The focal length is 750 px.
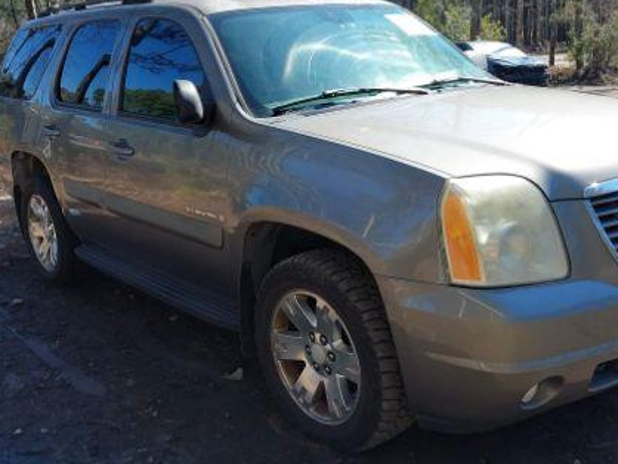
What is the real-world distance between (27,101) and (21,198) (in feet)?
2.71

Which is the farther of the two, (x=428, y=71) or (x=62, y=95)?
(x=62, y=95)

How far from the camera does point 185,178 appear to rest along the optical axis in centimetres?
372

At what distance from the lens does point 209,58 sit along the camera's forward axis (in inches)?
145

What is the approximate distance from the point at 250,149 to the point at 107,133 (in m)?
1.39

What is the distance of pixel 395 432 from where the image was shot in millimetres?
2976

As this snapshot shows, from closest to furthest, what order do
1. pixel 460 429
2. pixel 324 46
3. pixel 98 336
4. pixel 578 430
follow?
1. pixel 460 429
2. pixel 578 430
3. pixel 324 46
4. pixel 98 336

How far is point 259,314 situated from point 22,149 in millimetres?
2976

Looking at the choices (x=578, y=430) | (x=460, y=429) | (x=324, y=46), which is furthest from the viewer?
(x=324, y=46)

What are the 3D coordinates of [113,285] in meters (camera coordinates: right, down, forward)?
(-1.47, 0.40, 5.56)

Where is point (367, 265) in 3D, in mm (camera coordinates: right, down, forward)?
(219, 125, 2818)

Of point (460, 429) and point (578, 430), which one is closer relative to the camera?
point (460, 429)

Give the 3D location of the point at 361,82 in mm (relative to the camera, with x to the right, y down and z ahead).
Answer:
(265, -762, 3795)

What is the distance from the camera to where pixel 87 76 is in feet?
15.5

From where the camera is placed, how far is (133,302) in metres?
5.22

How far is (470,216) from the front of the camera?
2560 mm

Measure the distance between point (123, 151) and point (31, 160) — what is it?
5.51 feet

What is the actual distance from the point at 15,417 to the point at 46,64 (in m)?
2.63

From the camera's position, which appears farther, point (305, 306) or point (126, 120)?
point (126, 120)

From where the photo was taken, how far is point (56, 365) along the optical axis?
14.1 ft

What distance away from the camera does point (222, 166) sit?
3.48m

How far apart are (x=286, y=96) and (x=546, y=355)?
1.75m

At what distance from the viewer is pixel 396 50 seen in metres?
4.14
